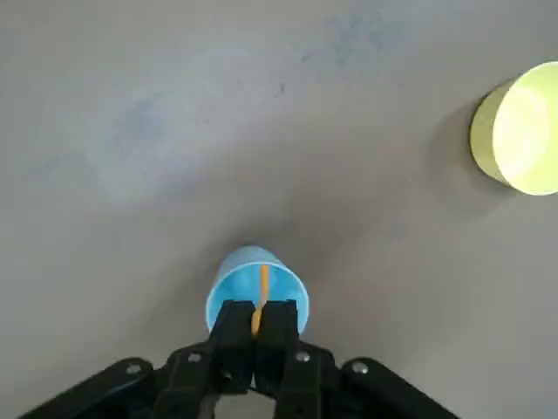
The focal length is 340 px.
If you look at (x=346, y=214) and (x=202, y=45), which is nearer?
(x=202, y=45)

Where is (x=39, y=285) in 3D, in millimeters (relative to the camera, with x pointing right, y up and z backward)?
(-216, -65, -298)

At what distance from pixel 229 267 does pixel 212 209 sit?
6.4 cm

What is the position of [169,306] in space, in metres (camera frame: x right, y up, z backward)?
(-0.107, -0.090, -0.322)

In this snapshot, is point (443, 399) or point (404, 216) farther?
point (443, 399)

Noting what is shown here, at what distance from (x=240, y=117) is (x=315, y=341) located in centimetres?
23.9

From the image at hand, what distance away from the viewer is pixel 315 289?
1.131 ft

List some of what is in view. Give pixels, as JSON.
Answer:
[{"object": "light-blue cup", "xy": [248, 271]}, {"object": "orange brush", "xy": [263, 286]}]

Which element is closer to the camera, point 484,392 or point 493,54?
point 493,54

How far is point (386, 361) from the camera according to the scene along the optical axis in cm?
37.7

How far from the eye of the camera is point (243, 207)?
12.45 inches

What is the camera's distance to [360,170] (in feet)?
1.08

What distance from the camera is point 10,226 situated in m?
0.28

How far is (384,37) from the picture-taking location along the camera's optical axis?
0.31 m

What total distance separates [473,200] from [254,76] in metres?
0.26

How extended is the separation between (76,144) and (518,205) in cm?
44.5

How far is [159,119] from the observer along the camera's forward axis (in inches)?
11.38

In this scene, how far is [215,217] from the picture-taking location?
31.3cm
